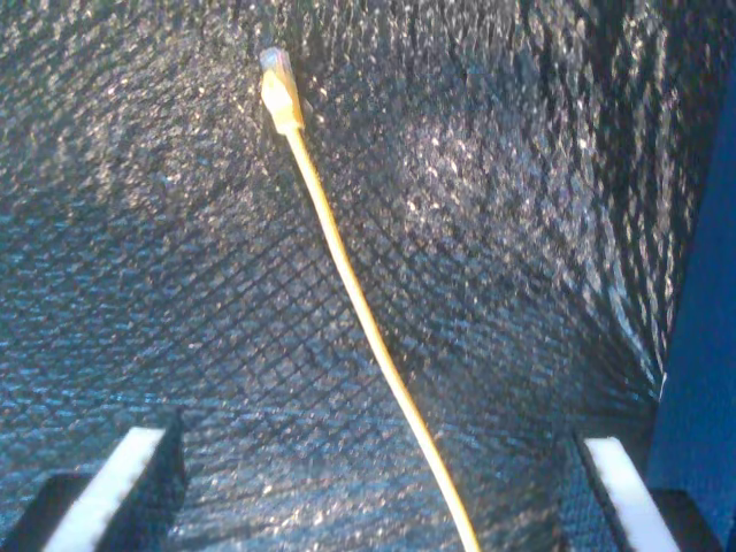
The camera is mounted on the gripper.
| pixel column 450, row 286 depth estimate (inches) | 13.1 |
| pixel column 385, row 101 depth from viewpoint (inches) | 12.7 |
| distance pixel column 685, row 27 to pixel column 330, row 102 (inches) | 6.5 |
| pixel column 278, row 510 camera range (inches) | 13.6 |
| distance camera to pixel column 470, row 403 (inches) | 13.6 |
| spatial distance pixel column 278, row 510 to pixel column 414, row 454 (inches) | 2.8 |
